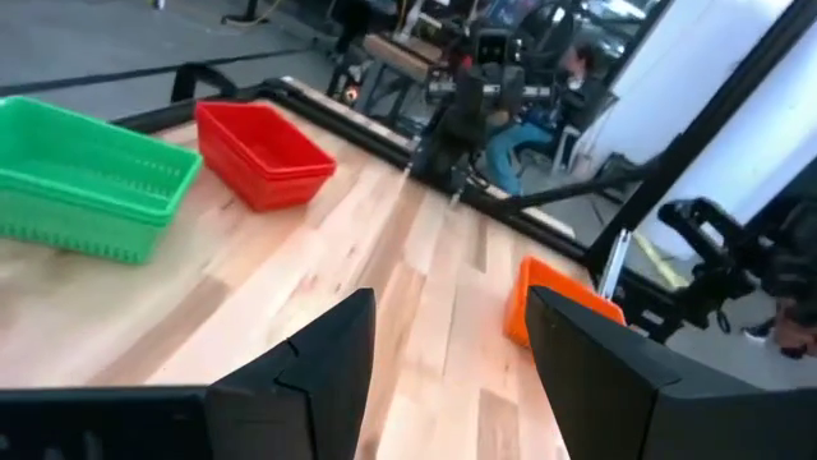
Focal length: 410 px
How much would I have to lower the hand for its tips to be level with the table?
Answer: About 0.241 m.
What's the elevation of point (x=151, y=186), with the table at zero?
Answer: About 0.027 m.
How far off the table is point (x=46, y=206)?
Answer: About 0.053 m.
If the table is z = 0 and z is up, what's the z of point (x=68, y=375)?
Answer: About 0.000 m.
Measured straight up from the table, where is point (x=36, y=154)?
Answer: About 0.025 m.
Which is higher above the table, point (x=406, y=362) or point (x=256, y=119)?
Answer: Point (x=256, y=119).
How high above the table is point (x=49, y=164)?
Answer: About 0.017 m.
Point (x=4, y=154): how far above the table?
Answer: About 0.034 m.
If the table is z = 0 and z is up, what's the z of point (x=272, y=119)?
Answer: About 0.060 m.
